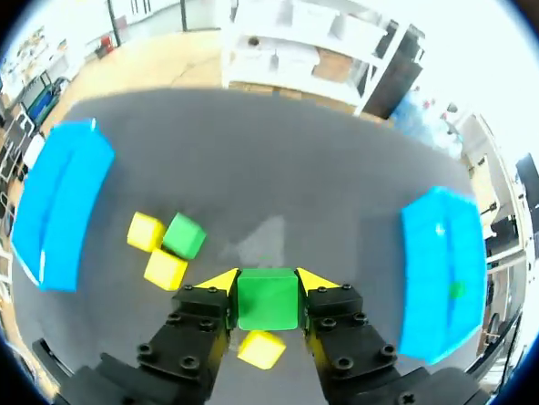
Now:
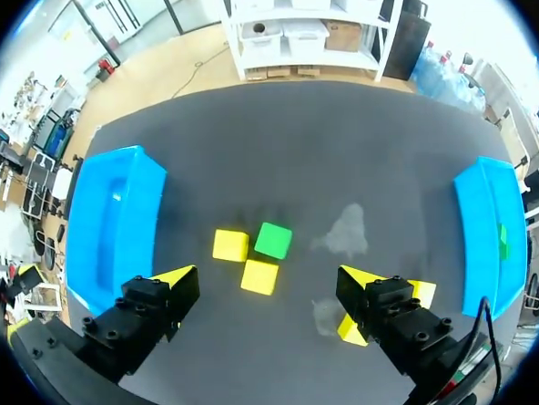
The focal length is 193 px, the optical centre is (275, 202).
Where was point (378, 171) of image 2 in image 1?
[312, 188]
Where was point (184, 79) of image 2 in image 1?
[172, 75]
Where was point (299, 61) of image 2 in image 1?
[283, 82]
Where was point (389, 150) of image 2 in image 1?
[330, 169]
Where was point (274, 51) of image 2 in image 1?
[262, 67]
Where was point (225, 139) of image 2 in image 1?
[172, 133]
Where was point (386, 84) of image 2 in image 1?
[363, 117]
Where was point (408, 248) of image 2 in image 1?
[333, 273]
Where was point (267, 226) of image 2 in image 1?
[178, 220]
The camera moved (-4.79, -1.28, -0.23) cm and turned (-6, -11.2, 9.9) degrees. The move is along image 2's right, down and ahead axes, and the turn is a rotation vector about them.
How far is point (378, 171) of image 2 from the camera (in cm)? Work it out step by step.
In image 1: (312, 188)
Lens distortion: too large to triangulate
Depth by eye ≈ 22.0 cm
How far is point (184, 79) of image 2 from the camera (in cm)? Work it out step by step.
In image 1: (172, 75)
Lens distortion: too large to triangulate
Depth by eye ≈ 136.2 cm
